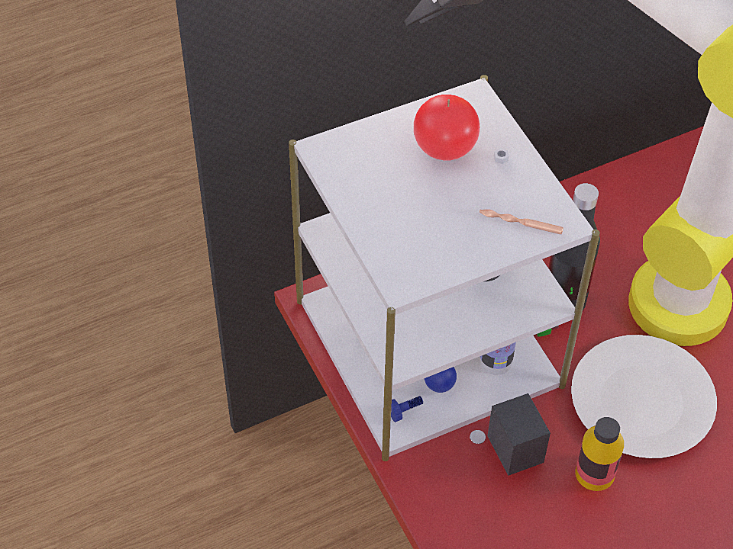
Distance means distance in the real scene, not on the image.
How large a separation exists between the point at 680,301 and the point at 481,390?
293 mm

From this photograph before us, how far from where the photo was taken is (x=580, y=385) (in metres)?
1.888

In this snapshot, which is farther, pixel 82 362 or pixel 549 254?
pixel 82 362

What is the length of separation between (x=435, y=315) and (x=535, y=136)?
758 mm

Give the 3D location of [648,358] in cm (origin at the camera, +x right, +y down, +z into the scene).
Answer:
(37.8, 11.3, 192.3)

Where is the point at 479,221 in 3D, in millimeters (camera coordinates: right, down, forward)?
(130, -61, 1651)

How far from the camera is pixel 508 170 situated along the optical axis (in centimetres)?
169.8

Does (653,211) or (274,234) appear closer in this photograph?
(653,211)

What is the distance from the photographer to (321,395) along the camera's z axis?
9.041 ft

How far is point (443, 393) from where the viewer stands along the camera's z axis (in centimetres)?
188.3

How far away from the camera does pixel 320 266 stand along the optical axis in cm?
180.8

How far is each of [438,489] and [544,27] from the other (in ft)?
2.615

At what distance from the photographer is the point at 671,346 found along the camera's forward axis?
1924 millimetres

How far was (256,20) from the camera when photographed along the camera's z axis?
1.929 m

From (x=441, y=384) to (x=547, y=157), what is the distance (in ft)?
2.510

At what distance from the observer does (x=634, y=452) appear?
1.826m

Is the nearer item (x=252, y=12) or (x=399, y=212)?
(x=399, y=212)
